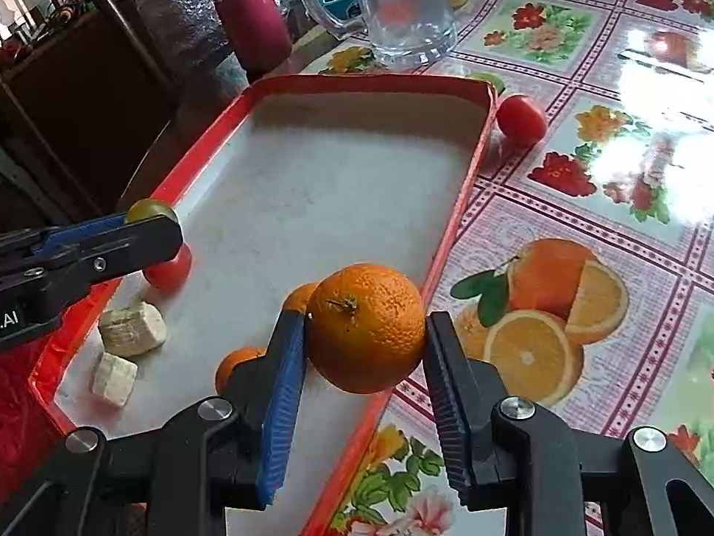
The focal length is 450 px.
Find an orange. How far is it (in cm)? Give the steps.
Position in the image: (366, 328)
Edge pixels: (338, 271), (393, 388)
Apparent size = √((393 − 338)² + (388 − 271)²) = 129 px
Actual size ≈ 3.4 cm
Distance = focal length × actual size / apparent size = 450 × 3.4 / 129 = 11.9 cm
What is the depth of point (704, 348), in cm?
15.5
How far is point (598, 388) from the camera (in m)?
0.16
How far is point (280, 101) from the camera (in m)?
0.37
